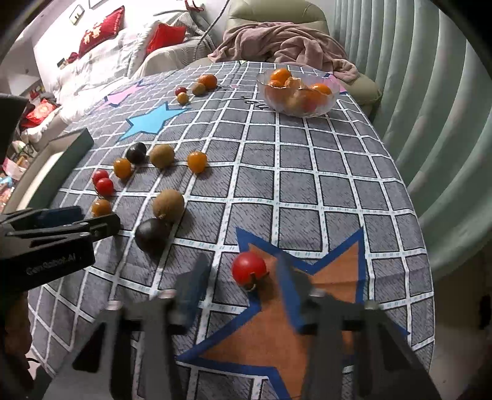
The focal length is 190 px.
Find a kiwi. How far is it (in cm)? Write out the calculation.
Position in the image: (168, 206)
Opposite edges: (163, 219), (174, 189)
Size in pixels = √((174 − 163)² + (219 − 189)²) = 32 px
Actual size ≈ 2.4 cm
Distance from the camera = focal length × actual size / size in pixels = 190 × 2.4 / 32 = 14.2 cm
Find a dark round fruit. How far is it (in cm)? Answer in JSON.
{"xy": [152, 232], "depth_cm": 12.3}
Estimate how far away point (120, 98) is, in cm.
39.2
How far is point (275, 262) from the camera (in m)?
0.127
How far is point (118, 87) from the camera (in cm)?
47.9
